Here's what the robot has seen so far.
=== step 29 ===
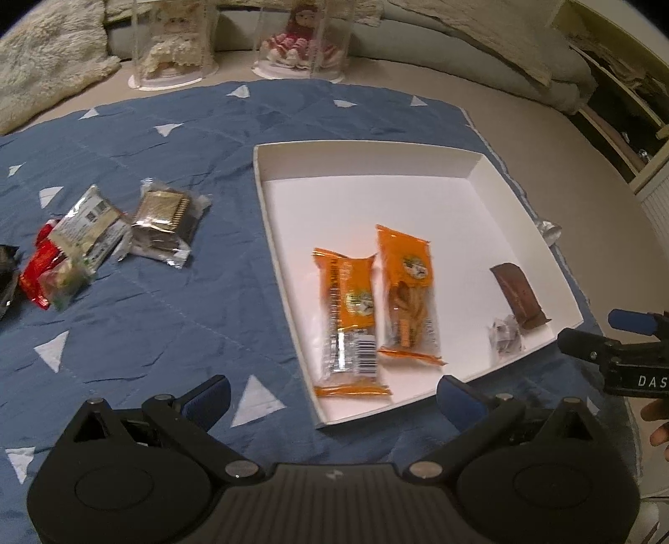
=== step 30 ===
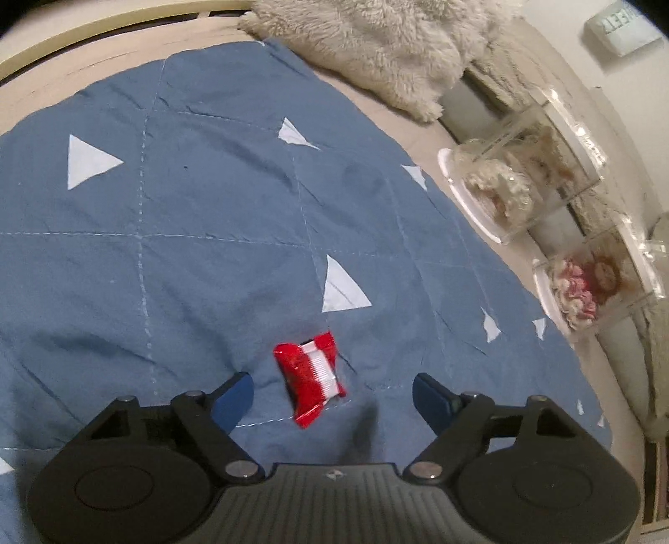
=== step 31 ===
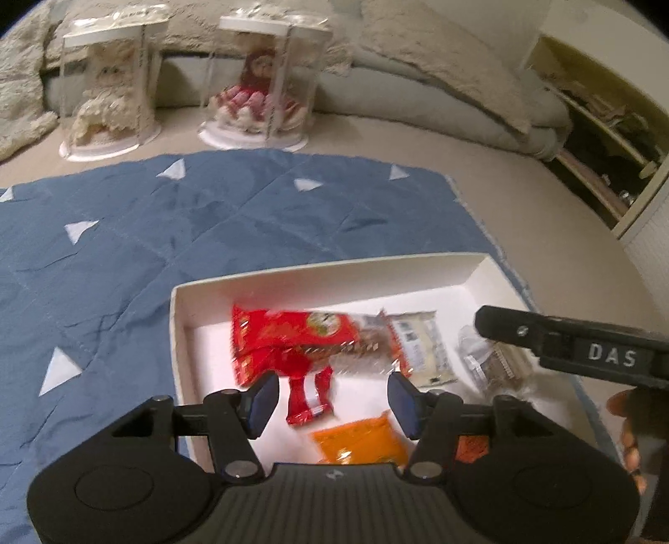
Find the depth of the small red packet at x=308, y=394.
22.0 centimeters
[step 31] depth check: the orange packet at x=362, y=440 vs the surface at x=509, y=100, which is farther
The surface at x=509, y=100
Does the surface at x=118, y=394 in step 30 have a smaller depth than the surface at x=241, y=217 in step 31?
Yes
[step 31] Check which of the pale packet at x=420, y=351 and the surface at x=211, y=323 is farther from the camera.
The pale packet at x=420, y=351
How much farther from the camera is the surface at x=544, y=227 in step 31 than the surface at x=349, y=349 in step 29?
38.1 centimeters
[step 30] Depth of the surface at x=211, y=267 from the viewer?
15.3 centimeters
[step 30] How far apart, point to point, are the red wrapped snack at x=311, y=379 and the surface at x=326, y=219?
11.2 centimeters
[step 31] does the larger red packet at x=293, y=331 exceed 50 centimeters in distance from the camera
No
